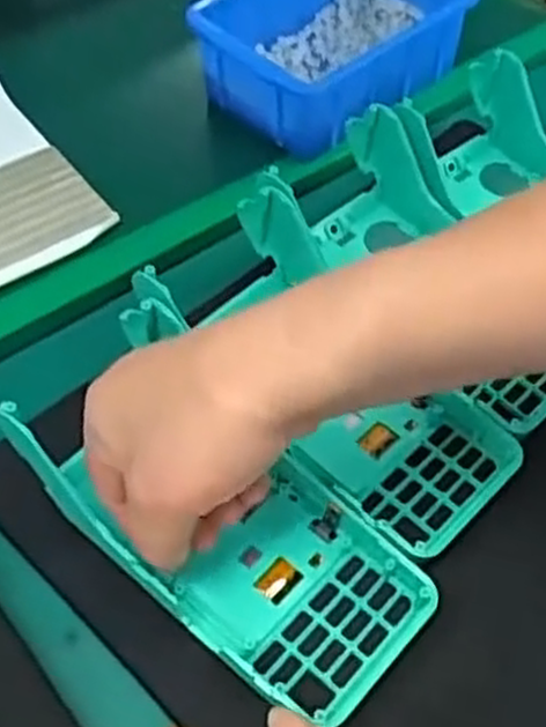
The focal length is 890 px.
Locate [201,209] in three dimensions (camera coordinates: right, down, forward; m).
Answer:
(-0.035, -0.077, 0.450)

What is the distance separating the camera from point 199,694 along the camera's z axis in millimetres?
330

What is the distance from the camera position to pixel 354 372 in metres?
0.281

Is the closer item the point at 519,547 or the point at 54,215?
the point at 519,547

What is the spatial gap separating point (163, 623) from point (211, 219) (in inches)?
7.83

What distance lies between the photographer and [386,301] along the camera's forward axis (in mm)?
275

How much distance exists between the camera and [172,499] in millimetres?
292

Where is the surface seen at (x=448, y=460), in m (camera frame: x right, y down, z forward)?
(0.078, 0.043, 0.388)

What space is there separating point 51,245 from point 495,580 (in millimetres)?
267

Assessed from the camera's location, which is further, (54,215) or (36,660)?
(54,215)

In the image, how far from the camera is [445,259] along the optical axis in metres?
0.278

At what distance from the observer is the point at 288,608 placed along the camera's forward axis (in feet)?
1.141

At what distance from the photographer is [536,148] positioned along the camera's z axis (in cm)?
48.0

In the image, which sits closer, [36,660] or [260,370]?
[260,370]

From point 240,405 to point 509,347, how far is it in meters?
0.089

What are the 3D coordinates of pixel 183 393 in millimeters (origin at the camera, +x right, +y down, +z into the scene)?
(-28, 10, 285)

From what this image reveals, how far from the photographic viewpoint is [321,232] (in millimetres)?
461

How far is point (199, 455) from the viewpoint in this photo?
288 millimetres

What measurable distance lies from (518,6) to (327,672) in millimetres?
447

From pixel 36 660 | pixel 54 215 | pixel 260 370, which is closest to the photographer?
pixel 260 370

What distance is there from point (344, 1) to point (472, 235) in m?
0.322

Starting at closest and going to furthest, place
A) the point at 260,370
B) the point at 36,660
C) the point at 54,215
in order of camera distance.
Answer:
the point at 260,370 → the point at 36,660 → the point at 54,215

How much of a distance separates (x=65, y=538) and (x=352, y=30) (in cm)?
35.1
